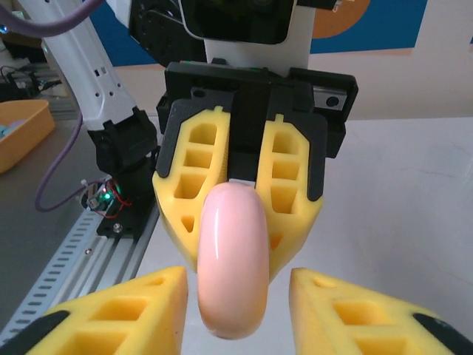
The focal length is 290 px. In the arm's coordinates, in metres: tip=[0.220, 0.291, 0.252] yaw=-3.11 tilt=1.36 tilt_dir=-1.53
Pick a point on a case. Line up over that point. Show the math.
Case: at (233, 259)
Spot straight below the gripper: (239, 281)
Error right in the picture ≈ 0.000 m
Error up in the picture ≈ -0.005 m (as if seen from straight overhead; perspective puts the point's pixel above the landing spot)
Picture right, in the arm's axes = (cos(yaw), sin(yaw)) = (cos(-3.11), sin(-3.11)) = (-1.000, -0.032)
Picture up, in the arm's axes = (-sin(yaw), cos(yaw)) = (0.032, -1.000)
Move = error right × picture right + error up × picture up = 0.000 × (-1.000, -0.032) + (-0.005) × (0.032, -1.000) = (0.000, 0.005) m
Target = tip + move = (0.220, 0.291) + (0.000, 0.005) = (0.220, 0.296) m
Length of the move = √(0.000² + 0.005²) = 0.005 m
Lined up before the move (within 0.02 m)? 0.005 < 0.02, so yes
